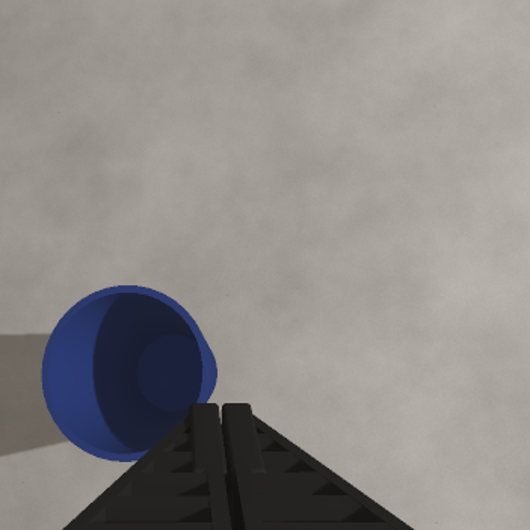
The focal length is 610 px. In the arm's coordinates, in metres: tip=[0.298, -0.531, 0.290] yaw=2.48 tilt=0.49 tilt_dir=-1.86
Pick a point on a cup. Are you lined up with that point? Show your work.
Cup: at (124, 370)
Where the gripper would land: (261, 399)
Offset right in the image ≈ -0.071 m
Offset up in the image ≈ 0.015 m
Image right, in the arm's axes = (cos(yaw), sin(yaw)) = (cos(2.48), sin(2.48)) = (-0.789, 0.614)
Image up, in the arm's axes = (-sin(yaw), cos(yaw)) = (-0.614, -0.789)
Move = offset right · image right + offset up · image up = -0.071 · (-0.789, 0.614) + 0.015 · (-0.614, -0.789) = (0.047, -0.055) m
Target = tip + move = (0.298, -0.531) + (0.047, -0.055) = (0.345, -0.586) m
Length of the move = √(0.047² + (-0.055)²) = 0.072 m
Lined up (within 0.02 m)? 0.072 ≥ 0.02, so no
